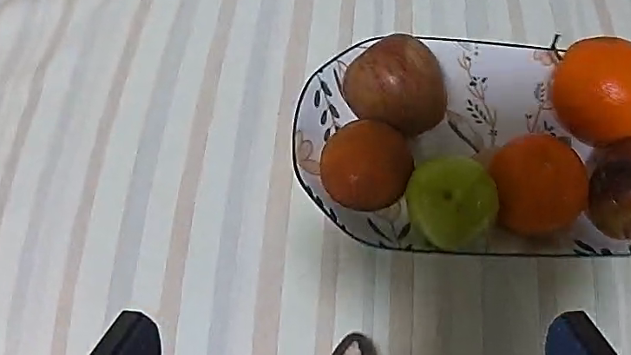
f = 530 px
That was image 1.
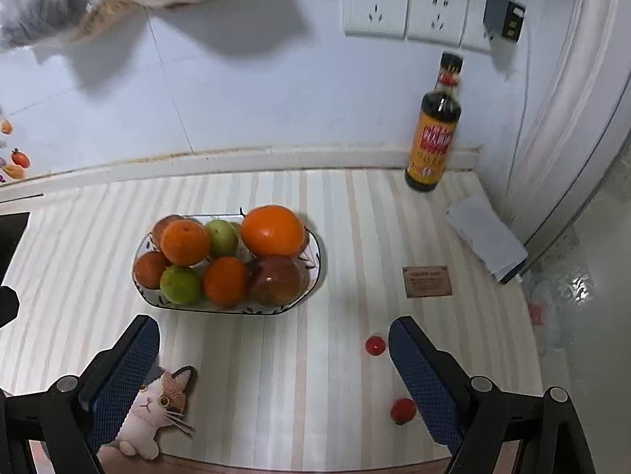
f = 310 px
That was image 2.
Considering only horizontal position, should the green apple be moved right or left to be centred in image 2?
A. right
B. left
A. right
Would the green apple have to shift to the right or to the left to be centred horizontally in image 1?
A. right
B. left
B. left
